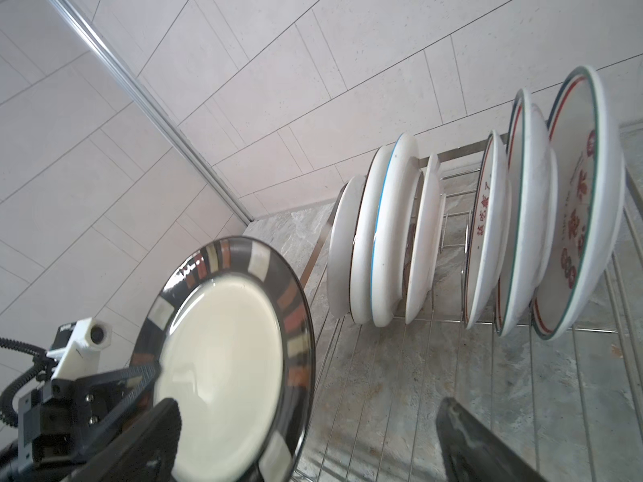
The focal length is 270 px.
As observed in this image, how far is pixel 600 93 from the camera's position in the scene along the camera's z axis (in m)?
0.182

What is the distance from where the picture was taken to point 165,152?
75.6 cm

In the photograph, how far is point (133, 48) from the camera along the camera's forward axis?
63.7 cm

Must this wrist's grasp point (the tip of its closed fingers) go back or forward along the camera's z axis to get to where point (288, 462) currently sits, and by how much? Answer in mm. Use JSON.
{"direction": "forward", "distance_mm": 56}

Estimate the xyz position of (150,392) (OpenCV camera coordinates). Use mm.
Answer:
(-174, 144, 253)

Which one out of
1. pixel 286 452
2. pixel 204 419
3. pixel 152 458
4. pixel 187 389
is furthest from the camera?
pixel 187 389

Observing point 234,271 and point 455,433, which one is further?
point 234,271

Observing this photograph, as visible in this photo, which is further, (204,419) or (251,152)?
(251,152)

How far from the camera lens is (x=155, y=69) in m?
0.653

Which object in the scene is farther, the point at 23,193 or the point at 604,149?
the point at 23,193

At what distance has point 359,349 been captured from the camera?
1.243ft

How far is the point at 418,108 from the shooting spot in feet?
1.684

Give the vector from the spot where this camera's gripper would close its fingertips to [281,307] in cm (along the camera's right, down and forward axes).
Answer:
(-2.2, -1.0, 10.8)

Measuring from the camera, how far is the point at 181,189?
2.561 feet

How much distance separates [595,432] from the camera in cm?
22.7

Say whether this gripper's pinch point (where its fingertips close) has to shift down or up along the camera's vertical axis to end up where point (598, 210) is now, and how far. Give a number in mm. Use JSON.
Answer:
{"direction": "up", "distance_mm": 72}

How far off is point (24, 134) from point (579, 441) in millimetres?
962

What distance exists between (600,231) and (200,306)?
30.7 cm

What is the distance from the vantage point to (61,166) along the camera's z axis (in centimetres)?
57.7

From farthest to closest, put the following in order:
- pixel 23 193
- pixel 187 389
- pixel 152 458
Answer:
pixel 23 193 → pixel 187 389 → pixel 152 458

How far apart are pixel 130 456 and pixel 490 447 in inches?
3.61

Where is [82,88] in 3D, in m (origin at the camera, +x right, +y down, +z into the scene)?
(-0.569, -0.338, 0.625)

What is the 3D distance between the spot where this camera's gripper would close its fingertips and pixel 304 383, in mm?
75

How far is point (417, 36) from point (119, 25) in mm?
640

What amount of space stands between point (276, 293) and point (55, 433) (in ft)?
0.732

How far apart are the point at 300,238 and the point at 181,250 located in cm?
37.3

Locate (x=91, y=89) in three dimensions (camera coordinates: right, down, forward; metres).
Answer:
(-0.558, -0.342, 0.639)
